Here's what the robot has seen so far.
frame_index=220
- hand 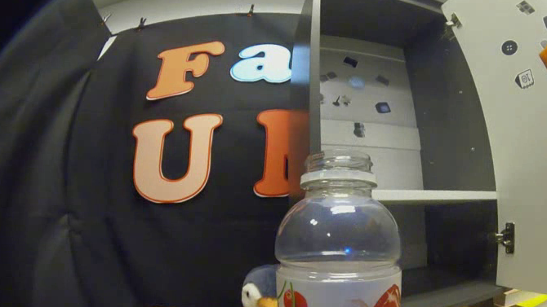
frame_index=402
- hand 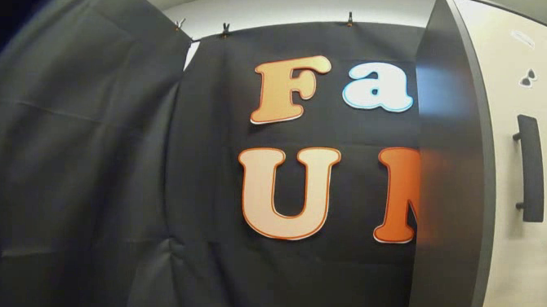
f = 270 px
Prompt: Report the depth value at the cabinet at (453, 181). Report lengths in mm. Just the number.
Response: 340

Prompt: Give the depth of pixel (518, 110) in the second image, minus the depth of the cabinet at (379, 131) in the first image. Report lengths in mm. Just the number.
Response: -426

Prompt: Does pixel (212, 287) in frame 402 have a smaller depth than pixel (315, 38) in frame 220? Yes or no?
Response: no

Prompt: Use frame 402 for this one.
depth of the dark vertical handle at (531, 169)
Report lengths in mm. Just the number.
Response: 203

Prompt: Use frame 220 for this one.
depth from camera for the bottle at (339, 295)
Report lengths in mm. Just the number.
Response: 81

